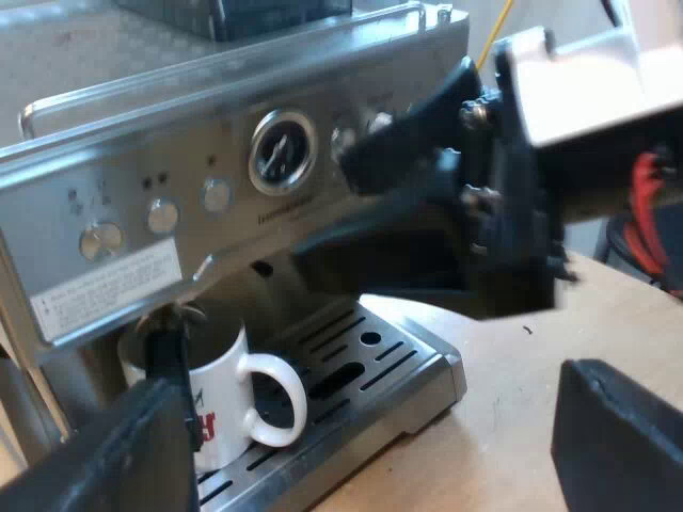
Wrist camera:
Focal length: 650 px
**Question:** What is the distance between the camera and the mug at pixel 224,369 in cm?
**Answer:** about 40.9 centimeters

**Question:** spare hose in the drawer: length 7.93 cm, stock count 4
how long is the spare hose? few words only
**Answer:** 7.93 cm

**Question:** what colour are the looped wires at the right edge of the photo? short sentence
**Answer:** The looped wires are red.

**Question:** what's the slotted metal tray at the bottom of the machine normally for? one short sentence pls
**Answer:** It catches drips and spills under the cup.

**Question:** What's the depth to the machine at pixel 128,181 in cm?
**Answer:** about 28.6 centimeters

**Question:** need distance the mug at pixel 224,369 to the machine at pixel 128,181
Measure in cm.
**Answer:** about 16.1 centimeters

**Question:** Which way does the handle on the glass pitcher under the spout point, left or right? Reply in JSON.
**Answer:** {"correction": "it's a white mug, not a glass pitcher", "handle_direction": "right"}

